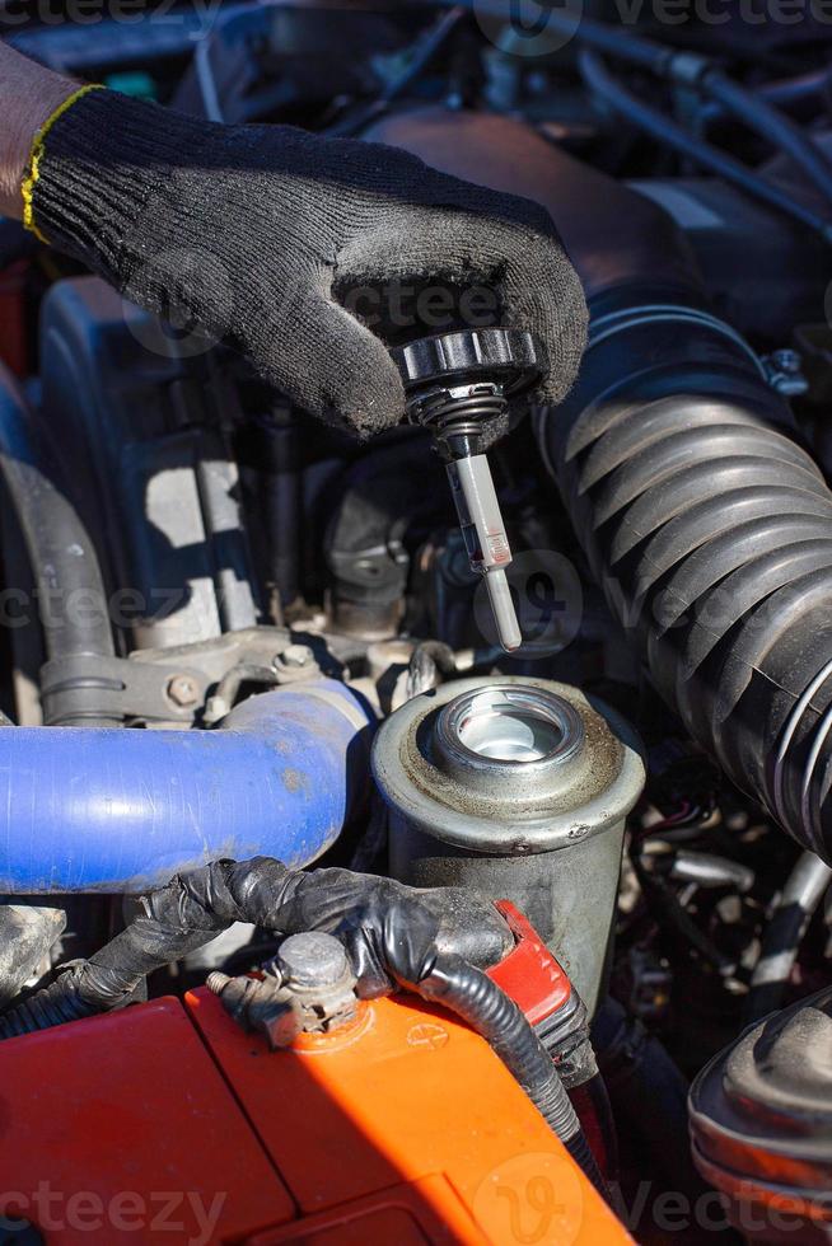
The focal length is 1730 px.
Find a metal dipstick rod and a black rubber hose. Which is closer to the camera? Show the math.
Metal dipstick rod: pixel (457, 430), depth ≈ 53.2 cm
Black rubber hose: pixel (513, 1048), depth ≈ 47.0 cm
Compare the depths: 47.0 < 53.2
Closer to the camera: black rubber hose
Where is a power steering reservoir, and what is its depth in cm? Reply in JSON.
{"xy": [515, 804], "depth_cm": 51.3}
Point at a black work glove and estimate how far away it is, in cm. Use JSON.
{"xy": [295, 243], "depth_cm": 53.0}
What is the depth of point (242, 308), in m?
0.535
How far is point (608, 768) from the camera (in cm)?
53.1
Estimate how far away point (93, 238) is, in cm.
56.0
